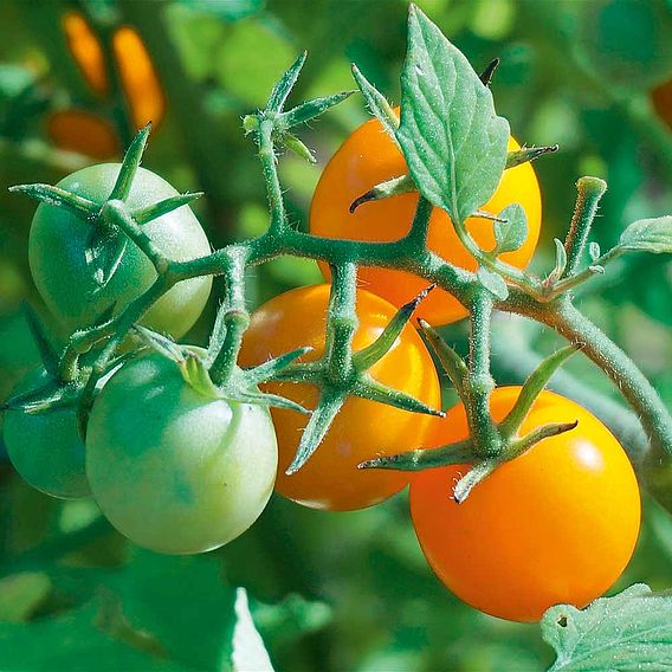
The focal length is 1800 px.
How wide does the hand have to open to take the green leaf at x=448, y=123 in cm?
1.1 centimetres
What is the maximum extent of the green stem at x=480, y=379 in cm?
1.9 centimetres
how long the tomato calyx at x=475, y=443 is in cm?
3.0 centimetres
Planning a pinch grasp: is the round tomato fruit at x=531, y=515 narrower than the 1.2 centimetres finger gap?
No
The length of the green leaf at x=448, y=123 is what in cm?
2.4 centimetres
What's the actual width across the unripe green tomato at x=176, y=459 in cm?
2.2 centimetres
